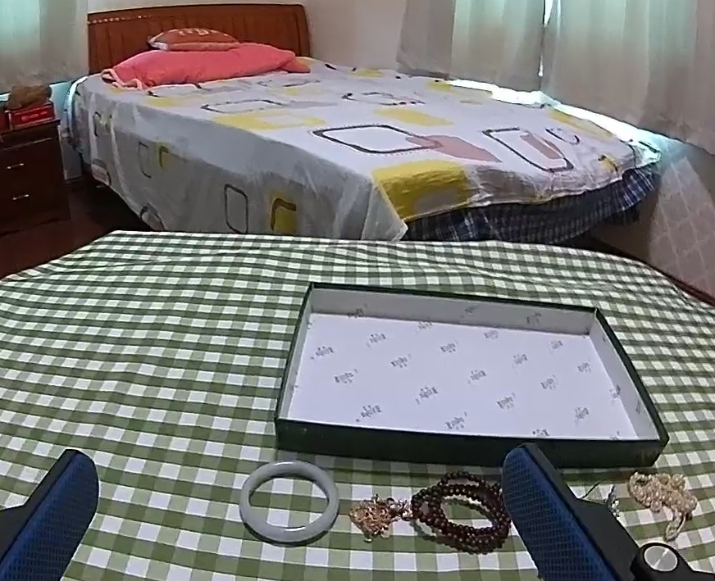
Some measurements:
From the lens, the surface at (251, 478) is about 33 cm away.
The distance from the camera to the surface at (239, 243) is 73 cm.
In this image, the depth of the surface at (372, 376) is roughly 45 cm.
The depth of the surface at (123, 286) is 57 cm.
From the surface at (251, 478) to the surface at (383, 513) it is 10 cm.
